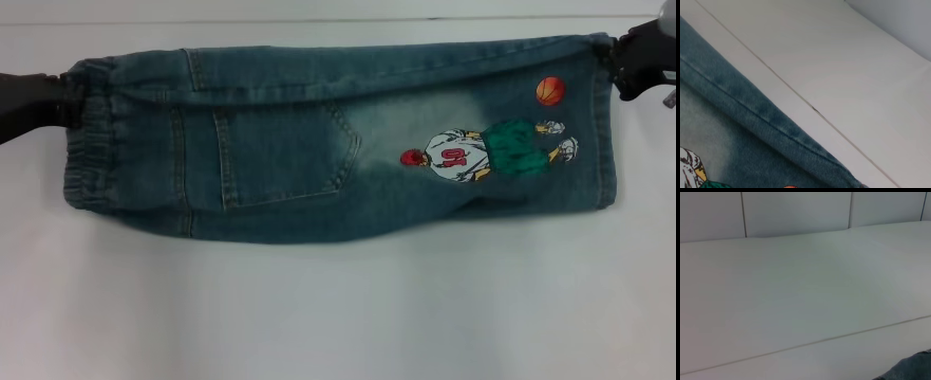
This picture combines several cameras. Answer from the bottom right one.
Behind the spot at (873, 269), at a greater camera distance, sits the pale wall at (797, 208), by 10 in.
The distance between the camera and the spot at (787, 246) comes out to 32 in.
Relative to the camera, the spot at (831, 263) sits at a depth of 27 in.
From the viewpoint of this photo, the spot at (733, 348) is 15 in away.
